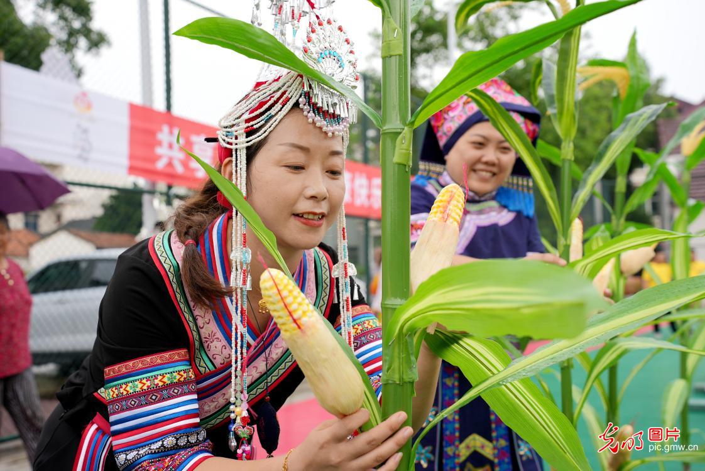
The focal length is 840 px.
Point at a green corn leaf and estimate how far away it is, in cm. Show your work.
Location: (501, 299)
Endpoints: (398, 308), (601, 297)
Apparent size = √((601 - 398)² + (308 - 297)²) = 203 px
Real size ≈ 20.4 cm
Depth = focal length × real size / apparent size = 840 × 20.4 / 203 = 84.4 cm
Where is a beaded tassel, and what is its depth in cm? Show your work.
Location: (239, 323)
Endpoints: (239, 134), (239, 458)
Apparent size = 458 - 134 = 324 px
Real size ≈ 49.4 cm
Depth = focal length × real size / apparent size = 840 × 49.4 / 324 = 128.1 cm
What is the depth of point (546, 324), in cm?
82.0
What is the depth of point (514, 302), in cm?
83.2
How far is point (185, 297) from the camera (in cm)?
131.0
